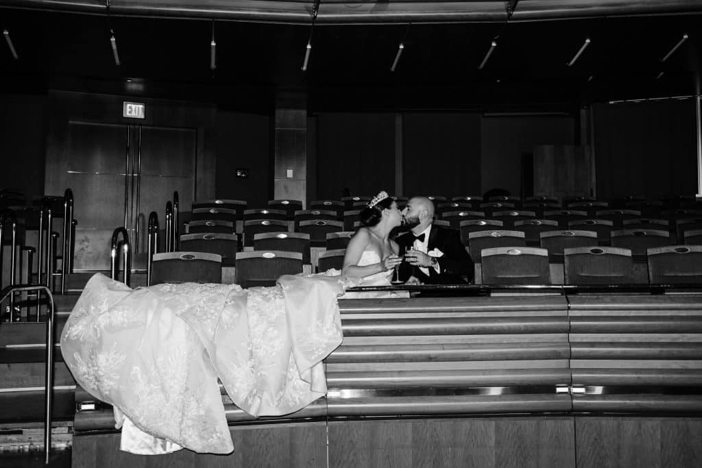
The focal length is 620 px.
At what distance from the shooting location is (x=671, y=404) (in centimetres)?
267

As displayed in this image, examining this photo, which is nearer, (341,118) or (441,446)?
(441,446)

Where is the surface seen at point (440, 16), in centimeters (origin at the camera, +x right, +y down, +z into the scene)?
(122, -298, 846)

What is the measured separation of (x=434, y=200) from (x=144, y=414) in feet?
26.7

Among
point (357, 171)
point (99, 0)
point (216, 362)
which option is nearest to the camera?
point (216, 362)

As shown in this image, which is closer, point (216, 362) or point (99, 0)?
point (216, 362)

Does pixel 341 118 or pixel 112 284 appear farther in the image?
pixel 341 118

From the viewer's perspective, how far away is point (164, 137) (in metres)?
11.7

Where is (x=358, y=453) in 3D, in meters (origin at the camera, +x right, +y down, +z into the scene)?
(0.03, 0.94, 2.64)

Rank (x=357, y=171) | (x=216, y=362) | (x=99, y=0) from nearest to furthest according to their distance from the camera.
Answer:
(x=216, y=362)
(x=99, y=0)
(x=357, y=171)

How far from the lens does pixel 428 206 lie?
454 cm

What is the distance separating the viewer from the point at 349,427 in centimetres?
265

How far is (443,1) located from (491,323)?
268 inches

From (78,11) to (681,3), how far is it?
308 inches

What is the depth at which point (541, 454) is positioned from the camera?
264 centimetres

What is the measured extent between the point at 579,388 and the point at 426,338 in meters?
0.70

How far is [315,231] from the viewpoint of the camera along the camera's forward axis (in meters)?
6.82

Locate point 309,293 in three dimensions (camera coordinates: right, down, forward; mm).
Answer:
(-179, 258, 2680)

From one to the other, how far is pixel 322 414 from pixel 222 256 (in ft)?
9.89

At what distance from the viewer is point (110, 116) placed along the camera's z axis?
11.3 metres

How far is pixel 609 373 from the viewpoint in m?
2.72

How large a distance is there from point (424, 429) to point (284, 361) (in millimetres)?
668

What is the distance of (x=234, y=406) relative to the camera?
2.63 meters
